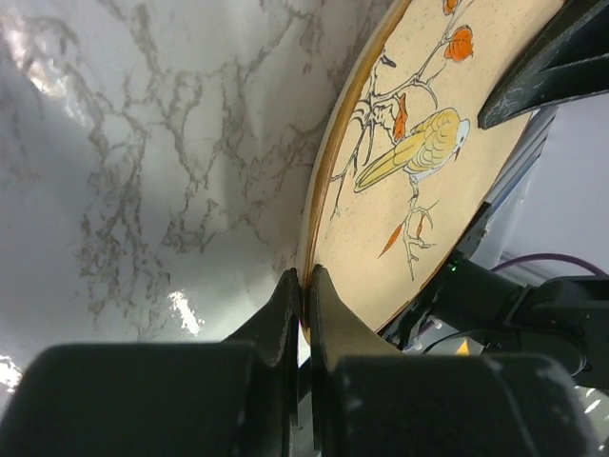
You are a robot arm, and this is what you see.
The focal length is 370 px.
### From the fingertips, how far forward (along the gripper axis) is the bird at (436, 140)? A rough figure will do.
approx. 7cm

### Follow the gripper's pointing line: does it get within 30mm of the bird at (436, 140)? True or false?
false

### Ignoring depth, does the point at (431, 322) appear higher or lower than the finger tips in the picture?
lower

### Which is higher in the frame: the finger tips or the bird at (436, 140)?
the bird at (436, 140)

